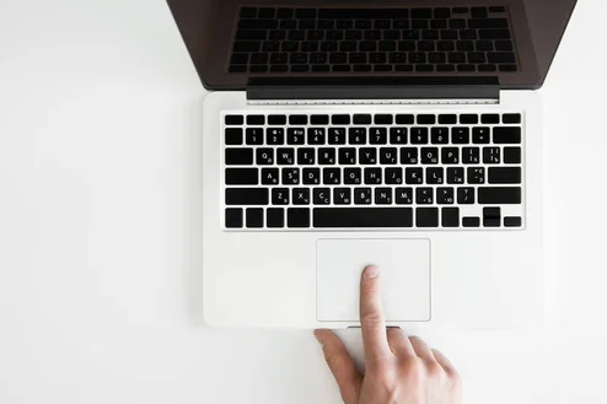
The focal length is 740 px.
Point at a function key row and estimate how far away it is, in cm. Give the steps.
Pixel: (372, 118)
Endpoints: (225, 120), (520, 118)
Size in the image = sqrt((520 - 225)**2 + (120 - 118)**2) = 295 px
Physical size ~ 27.2 cm
Depth = focal length * physical size / size in the image = 740 * 27.2 / 295 = 68.2 cm
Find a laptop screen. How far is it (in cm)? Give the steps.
Pixel: (370, 11)
Endpoints: (171, 11), (573, 7)
Size in the image = sqrt((573 - 171)**2 + (11 - 7)**2) = 402 px
Physical size ~ 30.7 cm
Depth = focal length * physical size / size in the image = 740 * 30.7 / 402 = 56.5 cm
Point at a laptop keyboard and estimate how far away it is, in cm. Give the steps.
Pixel: (374, 171)
Endpoints: (224, 171), (521, 171)
Size in the image = 521 - 224 = 297 px
Physical size ~ 27.3 cm
Depth = focal length * physical size / size in the image = 740 * 27.3 / 297 = 68.0 cm
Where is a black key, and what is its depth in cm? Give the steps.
Pixel: (361, 217)
Endpoints: (312, 217), (412, 217)
Size in the image = 412 - 312 = 100 px
Physical size ~ 9.2 cm
Depth = focal length * physical size / size in the image = 740 * 9.2 / 100 = 68.1 cm
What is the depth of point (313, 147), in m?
0.677
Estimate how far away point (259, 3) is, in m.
0.551
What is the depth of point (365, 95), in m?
0.679
